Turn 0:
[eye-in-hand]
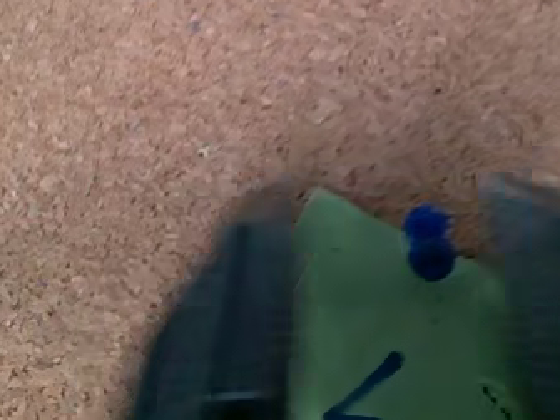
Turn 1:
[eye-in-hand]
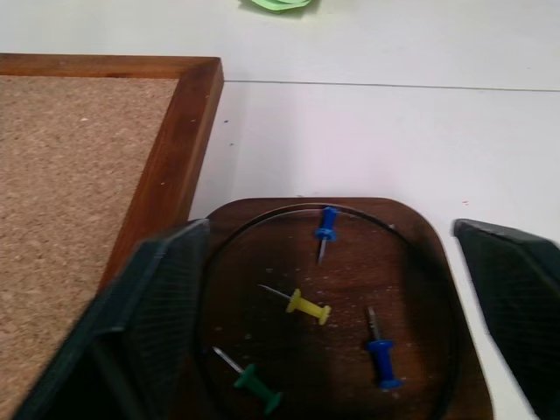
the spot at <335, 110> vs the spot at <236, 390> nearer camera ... The spot at <236, 390>
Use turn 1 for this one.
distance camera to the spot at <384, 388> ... 11.4 cm
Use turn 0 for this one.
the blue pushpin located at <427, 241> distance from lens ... 10.7 cm
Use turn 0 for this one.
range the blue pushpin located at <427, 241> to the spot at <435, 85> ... 3.7 cm
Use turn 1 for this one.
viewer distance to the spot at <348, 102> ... 21.3 cm
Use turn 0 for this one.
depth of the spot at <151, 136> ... 13.3 cm
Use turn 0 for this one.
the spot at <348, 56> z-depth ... 13.4 cm
